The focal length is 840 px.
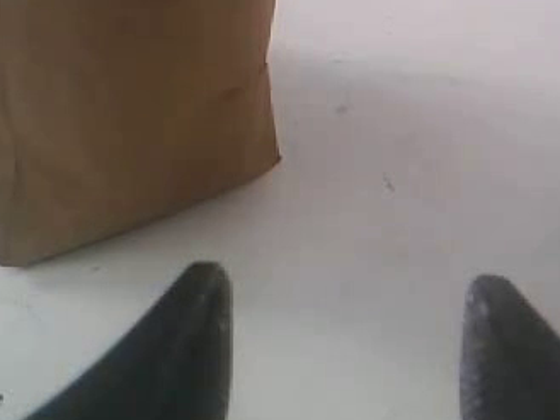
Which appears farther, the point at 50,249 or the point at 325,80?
the point at 325,80

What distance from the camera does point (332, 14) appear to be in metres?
0.557

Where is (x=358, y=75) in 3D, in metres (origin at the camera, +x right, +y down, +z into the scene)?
(0.047, -0.080, 0.497)

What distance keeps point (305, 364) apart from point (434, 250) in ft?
0.285

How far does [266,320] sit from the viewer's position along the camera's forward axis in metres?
0.351

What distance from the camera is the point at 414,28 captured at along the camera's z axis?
544mm

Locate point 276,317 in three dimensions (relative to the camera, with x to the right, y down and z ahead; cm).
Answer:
(-0.1, 4.3, 35.2)

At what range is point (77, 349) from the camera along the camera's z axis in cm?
34.0

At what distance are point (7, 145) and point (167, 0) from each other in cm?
8.5

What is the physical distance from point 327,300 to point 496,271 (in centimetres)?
7.7

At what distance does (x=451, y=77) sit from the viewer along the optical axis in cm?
49.6

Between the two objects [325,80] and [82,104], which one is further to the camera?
[325,80]

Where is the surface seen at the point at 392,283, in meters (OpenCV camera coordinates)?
(0.049, 0.032, 0.366)

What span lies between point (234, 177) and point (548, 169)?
163mm

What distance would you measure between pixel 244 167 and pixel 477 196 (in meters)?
0.116

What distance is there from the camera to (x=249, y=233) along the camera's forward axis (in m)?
0.390

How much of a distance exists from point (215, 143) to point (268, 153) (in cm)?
4.5

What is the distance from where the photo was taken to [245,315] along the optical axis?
1.158 feet

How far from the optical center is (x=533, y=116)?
466mm

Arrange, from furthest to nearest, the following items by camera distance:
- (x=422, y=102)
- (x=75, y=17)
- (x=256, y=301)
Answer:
(x=422, y=102) → (x=256, y=301) → (x=75, y=17)

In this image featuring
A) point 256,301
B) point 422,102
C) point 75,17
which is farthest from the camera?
point 422,102

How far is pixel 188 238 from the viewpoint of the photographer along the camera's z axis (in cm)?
38.7

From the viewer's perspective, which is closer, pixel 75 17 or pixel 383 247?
pixel 75 17
